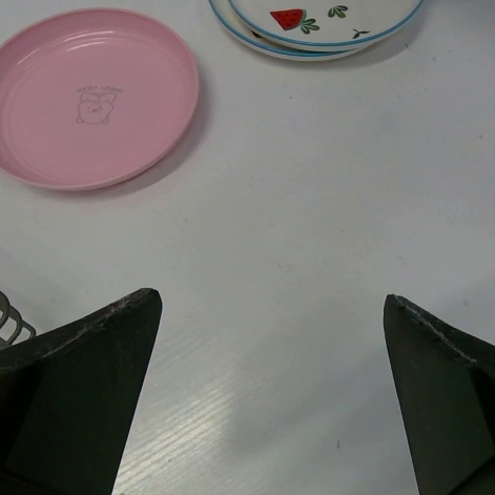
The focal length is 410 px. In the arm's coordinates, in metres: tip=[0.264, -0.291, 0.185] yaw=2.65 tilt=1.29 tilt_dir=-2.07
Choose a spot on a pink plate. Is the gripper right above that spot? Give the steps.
Pink plate: at (83, 97)
Going straight down, the gripper lands at: (268, 369)
Offset right in the picture ≈ -0.179 m
Offset up in the picture ≈ 0.242 m
Picture right, in the arm's axes = (cos(yaw), sin(yaw)) = (cos(2.65), sin(2.65)) = (-0.882, 0.472)
Picture up, in the arm's axes = (-sin(yaw), cos(yaw)) = (-0.472, -0.882)
Move = offset right × picture right + offset up × picture up = -0.179 × (-0.882, 0.472) + 0.242 × (-0.472, -0.882) = (0.044, -0.298) m
New position = tip + move = (0.264, -0.291) + (0.044, -0.298) = (0.308, -0.589) m
Distance to move = √(0.044² + (-0.298)²) = 0.301 m
Lined up (within 0.02 m)? 0.301 ≥ 0.02, so no
